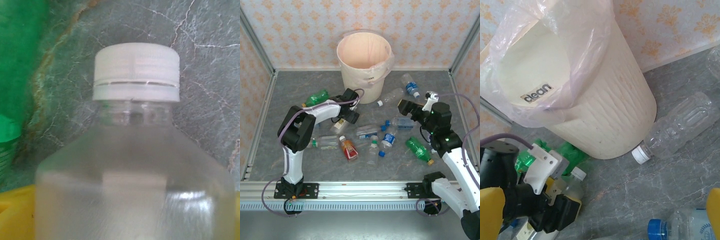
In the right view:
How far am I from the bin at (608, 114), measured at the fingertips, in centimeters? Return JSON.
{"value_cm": 25.9}

